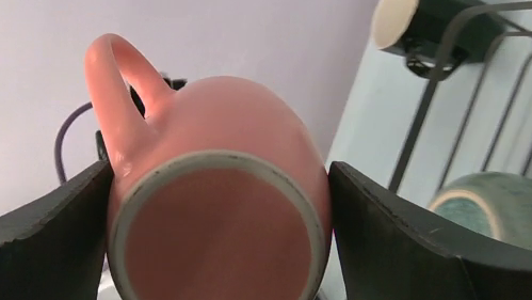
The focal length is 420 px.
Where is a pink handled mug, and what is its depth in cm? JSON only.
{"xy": [220, 200], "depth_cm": 10.4}
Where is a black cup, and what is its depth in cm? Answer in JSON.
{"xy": [415, 11], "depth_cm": 39.1}
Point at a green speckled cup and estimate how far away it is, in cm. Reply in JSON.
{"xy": [512, 208], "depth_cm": 24.0}
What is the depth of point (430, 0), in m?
0.392
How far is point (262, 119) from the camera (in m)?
0.120
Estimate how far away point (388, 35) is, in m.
0.427
